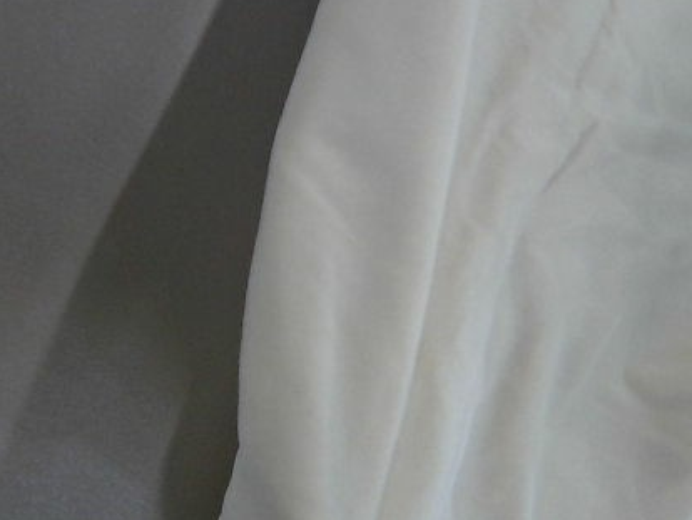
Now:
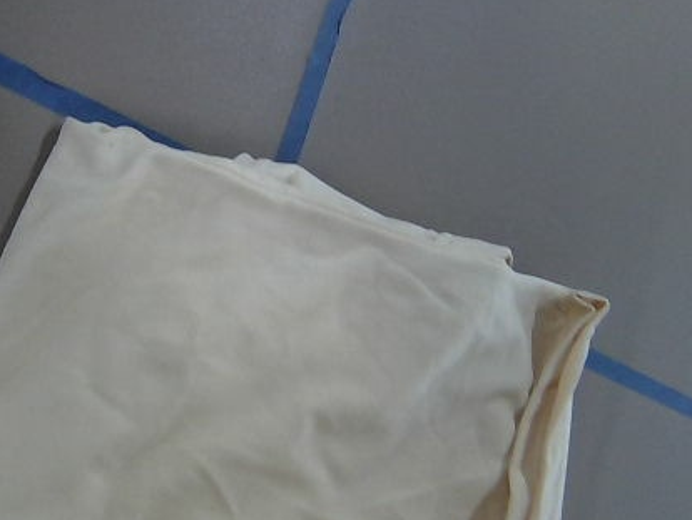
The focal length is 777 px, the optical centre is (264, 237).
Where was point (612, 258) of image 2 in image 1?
out of view
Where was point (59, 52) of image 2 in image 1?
out of view
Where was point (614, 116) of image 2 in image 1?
out of view
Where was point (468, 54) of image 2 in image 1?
out of view
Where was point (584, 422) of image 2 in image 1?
out of view
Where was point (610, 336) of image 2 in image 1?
out of view
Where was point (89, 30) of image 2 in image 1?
out of view
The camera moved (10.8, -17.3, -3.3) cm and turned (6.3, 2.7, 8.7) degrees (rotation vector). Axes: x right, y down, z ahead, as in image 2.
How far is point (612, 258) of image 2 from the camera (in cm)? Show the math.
Same point in image 1: out of view, so can't triangulate
Depth: about 37.4 cm
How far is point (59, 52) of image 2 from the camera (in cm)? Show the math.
Same point in image 1: out of view, so can't triangulate
Depth: about 25.8 cm
